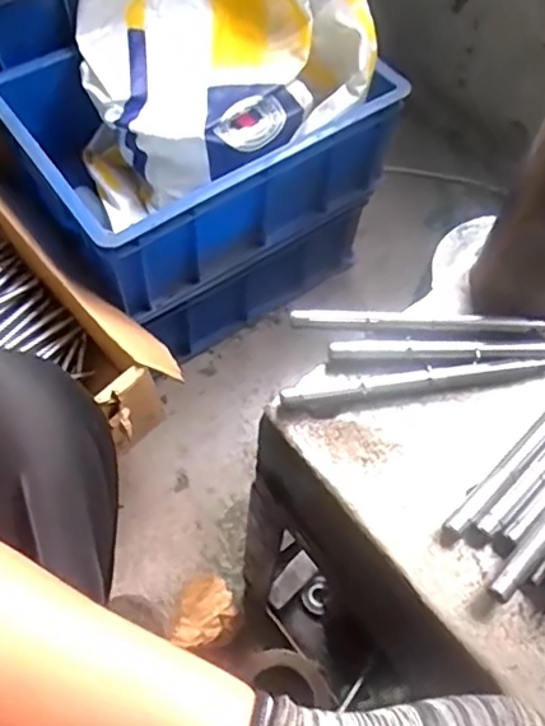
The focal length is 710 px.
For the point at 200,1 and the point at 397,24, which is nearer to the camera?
the point at 200,1

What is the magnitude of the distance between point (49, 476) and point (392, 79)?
0.62m

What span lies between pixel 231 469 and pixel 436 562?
19.84 inches

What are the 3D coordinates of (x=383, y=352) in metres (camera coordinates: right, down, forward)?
(0.066, -0.006, 0.425)

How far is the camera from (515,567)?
0.36 metres

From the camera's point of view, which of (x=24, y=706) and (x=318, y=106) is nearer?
(x=24, y=706)

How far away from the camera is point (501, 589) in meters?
0.35

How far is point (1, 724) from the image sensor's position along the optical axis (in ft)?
0.80

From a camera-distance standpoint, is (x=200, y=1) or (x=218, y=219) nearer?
(x=218, y=219)

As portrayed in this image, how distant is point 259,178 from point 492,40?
1.870 feet

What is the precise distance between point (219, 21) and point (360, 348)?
0.58 meters

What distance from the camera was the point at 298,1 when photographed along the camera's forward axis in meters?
0.80

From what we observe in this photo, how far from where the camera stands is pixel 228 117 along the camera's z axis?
30.70 inches

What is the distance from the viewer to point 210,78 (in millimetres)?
807

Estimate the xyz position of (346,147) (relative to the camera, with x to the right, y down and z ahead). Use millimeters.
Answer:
(83, -241, 799)

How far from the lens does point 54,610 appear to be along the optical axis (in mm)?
270

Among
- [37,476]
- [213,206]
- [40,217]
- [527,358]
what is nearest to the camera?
[37,476]

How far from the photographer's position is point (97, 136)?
877mm

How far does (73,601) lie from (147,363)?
0.41 m

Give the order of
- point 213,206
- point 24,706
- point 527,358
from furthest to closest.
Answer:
point 213,206 → point 527,358 → point 24,706

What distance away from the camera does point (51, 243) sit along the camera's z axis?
0.92 m

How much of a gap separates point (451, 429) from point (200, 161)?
19.50 inches

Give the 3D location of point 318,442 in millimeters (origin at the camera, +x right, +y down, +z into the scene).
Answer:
(26, 46, 406)
